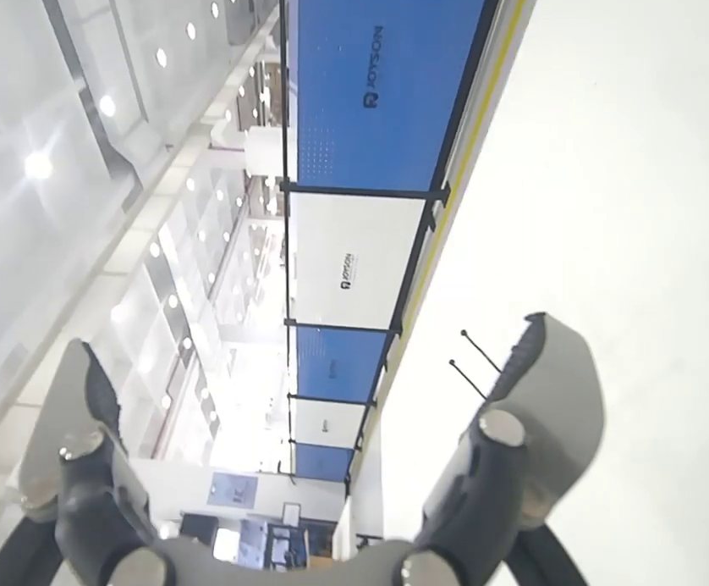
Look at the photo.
Find the depth of pixel <300, 231>.
Answer: about 2.85 metres
Give me the range from the camera to pixel <326, 359>.
Answer: about 3.78 metres
distance pixel <304, 439> and pixel <326, 359>
Answer: about 1.59 metres
Assess if pixel <447, 19> is at a larger distance from the camera than pixel <160, 46>.
Answer: no
Say how much deeper pixel <304, 439> sits than pixel <52, 46>.
Answer: about 1.79 metres
What distance is pixel <413, 252> from the camera at?
Answer: about 2.99 metres
